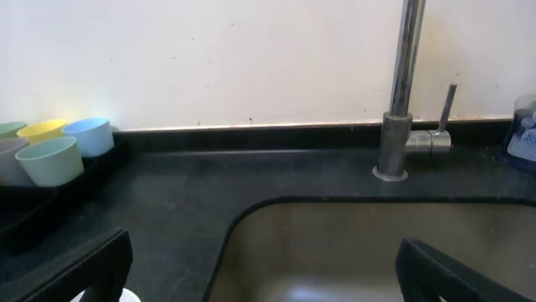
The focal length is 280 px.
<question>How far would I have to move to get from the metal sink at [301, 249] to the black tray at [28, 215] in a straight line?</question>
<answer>33.5 centimeters</answer>
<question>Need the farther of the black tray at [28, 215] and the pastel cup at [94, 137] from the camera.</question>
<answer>the pastel cup</answer>
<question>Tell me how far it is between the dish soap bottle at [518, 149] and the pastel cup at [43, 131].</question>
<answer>78.3 centimeters</answer>
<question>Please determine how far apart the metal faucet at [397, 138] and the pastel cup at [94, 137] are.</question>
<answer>47.8 centimeters</answer>
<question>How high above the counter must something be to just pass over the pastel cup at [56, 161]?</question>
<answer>8.1 centimeters</answer>
